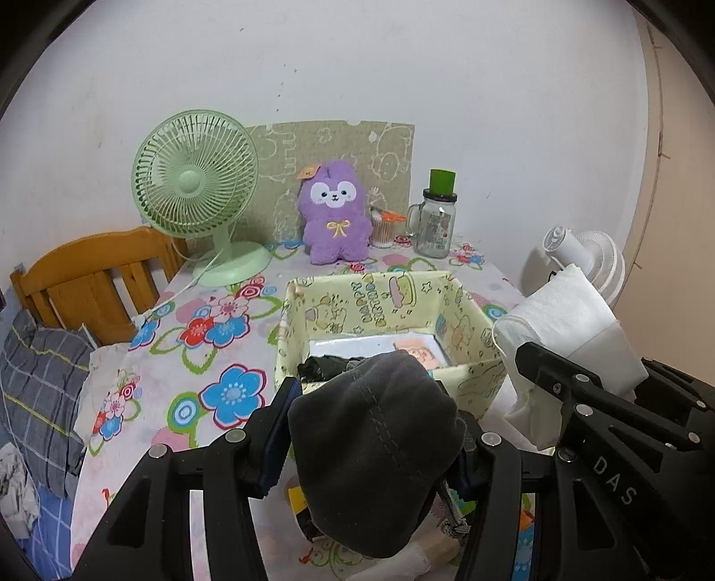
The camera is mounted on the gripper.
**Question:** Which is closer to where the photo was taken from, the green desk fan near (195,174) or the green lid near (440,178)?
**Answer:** green desk fan

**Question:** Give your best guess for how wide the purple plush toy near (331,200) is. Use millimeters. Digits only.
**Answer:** 124

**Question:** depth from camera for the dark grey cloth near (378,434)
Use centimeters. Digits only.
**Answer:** 7.6

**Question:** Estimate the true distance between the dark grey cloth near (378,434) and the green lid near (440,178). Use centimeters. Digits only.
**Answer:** 52.7

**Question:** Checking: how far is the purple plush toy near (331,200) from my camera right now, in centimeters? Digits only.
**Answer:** 50.2

